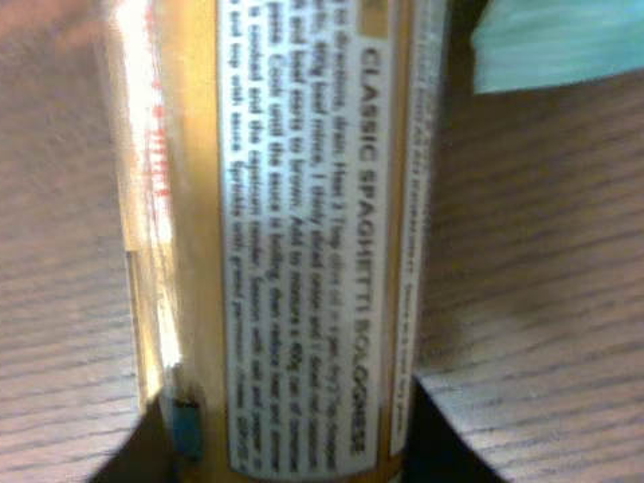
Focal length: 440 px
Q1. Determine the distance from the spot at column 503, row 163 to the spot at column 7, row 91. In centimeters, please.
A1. 11.6 cm

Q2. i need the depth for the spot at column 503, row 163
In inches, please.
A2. 3.7 in

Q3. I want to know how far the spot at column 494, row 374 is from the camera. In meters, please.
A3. 0.102 m

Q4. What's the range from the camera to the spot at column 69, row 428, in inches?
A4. 4.5 in

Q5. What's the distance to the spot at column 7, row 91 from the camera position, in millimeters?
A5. 100 mm

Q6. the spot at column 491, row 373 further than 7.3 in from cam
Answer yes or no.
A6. no

